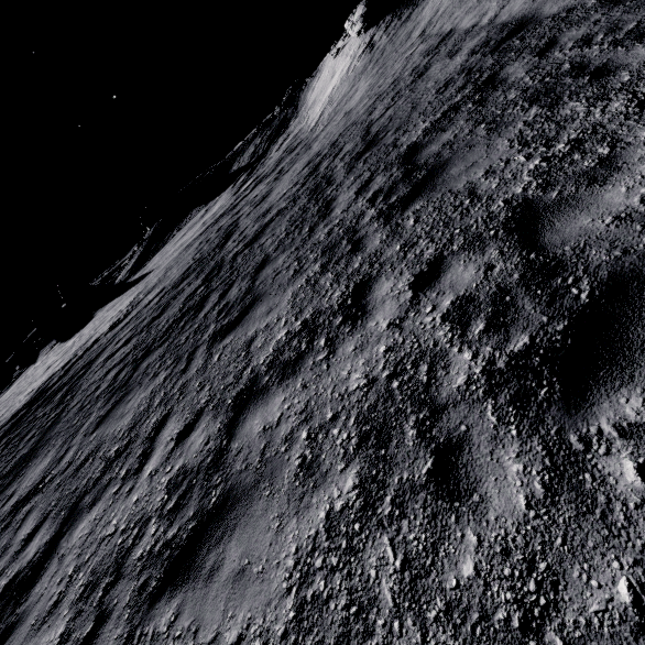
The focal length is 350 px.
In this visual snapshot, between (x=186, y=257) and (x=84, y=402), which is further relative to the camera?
(x=186, y=257)

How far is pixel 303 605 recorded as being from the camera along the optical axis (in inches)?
101

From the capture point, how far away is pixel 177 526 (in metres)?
4.05

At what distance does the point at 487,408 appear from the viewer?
105 inches

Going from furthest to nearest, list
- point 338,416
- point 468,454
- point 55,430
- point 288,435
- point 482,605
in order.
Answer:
point 55,430
point 288,435
point 338,416
point 468,454
point 482,605

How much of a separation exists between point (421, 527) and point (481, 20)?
43.9ft

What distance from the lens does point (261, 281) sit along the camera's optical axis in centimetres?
769

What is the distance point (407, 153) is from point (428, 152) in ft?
2.43

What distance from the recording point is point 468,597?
6.61ft

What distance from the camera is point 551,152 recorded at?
4263mm

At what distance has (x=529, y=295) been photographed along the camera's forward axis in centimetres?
308

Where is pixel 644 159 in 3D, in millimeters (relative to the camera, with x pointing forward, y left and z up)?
(3279, -3074, 1565)

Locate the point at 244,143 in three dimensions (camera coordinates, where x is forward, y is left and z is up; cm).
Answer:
(3853, 855, 1979)

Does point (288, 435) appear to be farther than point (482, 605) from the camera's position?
Yes

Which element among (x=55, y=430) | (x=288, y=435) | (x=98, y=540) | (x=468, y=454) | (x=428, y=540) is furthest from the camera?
(x=55, y=430)

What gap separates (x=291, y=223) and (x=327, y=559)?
7808mm

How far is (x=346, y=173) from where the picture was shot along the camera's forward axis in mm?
8974

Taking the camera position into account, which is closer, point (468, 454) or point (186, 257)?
point (468, 454)

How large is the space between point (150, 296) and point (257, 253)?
8.19m

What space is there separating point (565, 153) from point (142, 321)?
496 inches

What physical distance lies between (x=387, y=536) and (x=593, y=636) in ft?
3.87

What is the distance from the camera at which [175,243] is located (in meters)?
29.0

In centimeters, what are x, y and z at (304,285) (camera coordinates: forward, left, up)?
(620, 32, 66)
